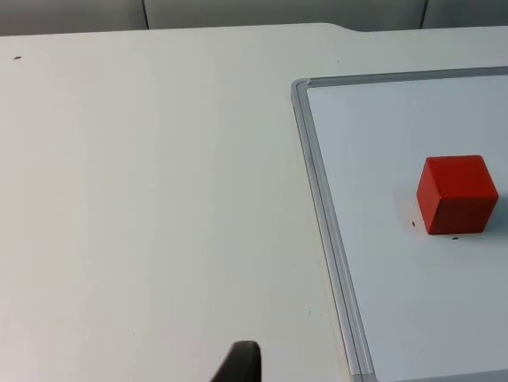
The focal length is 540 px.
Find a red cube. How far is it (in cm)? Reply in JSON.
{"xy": [457, 194], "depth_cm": 44.7}
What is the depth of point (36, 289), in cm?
44.9
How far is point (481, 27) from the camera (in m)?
0.734
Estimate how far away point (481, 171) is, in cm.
46.5
